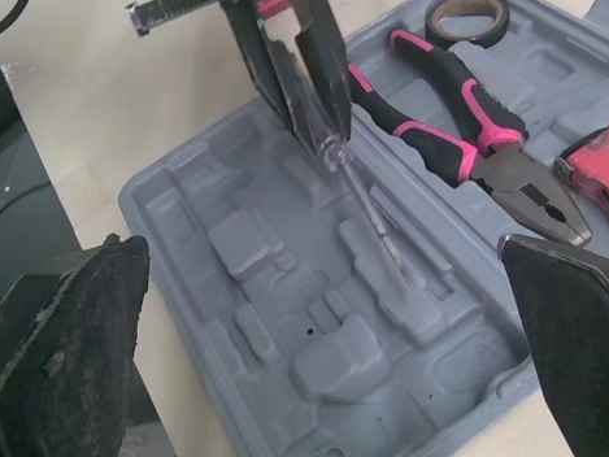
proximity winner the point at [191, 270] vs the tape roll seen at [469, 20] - The point at [191, 270]
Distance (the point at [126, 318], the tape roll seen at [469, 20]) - 28 cm
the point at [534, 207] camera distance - 22 cm
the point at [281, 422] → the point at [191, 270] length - 9 cm
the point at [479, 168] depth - 24 cm
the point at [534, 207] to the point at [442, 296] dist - 6 cm
